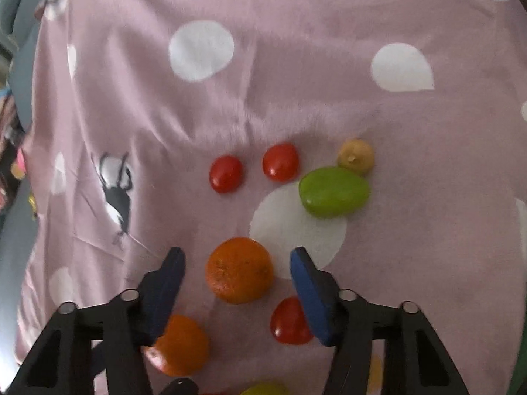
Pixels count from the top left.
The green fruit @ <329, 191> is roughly 3.0 cm across.
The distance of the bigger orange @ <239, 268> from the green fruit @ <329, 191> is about 6.8 cm.
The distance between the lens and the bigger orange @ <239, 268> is 12.1 cm.
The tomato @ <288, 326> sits 10.5 cm from the camera.
